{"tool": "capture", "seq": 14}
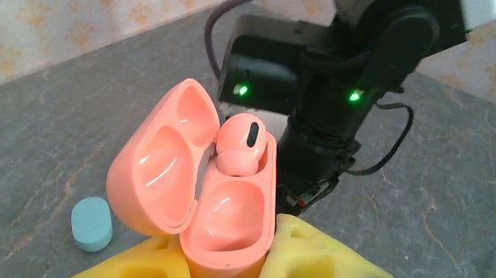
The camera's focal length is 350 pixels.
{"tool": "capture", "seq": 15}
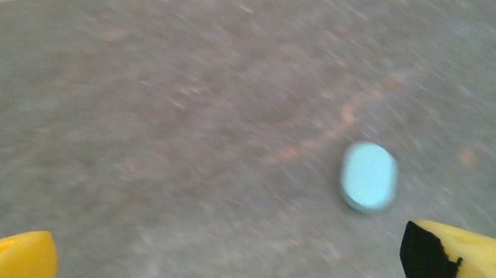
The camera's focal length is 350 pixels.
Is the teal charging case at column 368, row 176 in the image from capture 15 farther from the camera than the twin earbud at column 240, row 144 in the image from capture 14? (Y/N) Y.
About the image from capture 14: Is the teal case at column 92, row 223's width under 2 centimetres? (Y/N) N.
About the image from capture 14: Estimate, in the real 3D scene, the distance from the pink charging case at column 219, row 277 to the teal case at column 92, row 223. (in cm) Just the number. 34.2
